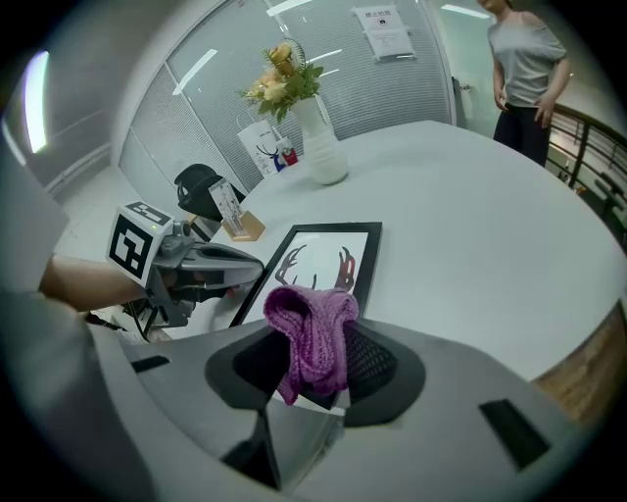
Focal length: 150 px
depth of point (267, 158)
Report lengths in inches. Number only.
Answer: 27.7
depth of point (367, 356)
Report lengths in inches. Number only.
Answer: 2.6
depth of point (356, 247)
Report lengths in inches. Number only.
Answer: 7.2
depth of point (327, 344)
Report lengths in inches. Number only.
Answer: 3.1
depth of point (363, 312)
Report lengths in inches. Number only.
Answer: 5.0
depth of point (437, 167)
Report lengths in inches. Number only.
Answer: 9.6
